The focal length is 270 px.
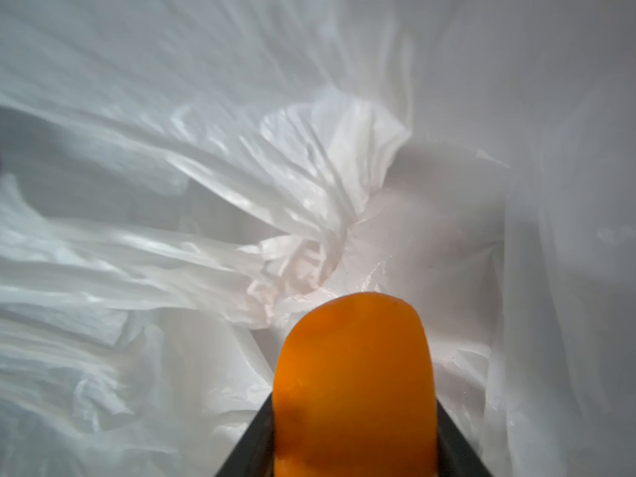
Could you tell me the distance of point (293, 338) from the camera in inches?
3.64

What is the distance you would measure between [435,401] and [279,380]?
0.050 metres

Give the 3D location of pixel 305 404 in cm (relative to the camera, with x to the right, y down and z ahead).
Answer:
(-0.3, 4.6, 8.0)

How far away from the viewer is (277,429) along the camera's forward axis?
0.270ft

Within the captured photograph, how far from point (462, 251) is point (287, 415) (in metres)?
0.166

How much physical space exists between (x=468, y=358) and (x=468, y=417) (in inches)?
1.46

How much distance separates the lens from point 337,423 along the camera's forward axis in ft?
0.249

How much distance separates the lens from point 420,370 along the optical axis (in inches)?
3.20

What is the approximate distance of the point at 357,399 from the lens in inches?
3.05

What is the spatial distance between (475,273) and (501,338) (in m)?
0.045

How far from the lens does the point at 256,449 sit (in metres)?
0.069

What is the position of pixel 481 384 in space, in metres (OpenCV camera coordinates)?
(0.115, 0.096, 0.175)

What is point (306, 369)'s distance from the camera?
0.274 feet

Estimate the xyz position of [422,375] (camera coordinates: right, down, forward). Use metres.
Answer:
(0.033, 0.040, 0.081)

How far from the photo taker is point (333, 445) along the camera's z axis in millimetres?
75

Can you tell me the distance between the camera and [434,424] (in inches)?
2.73
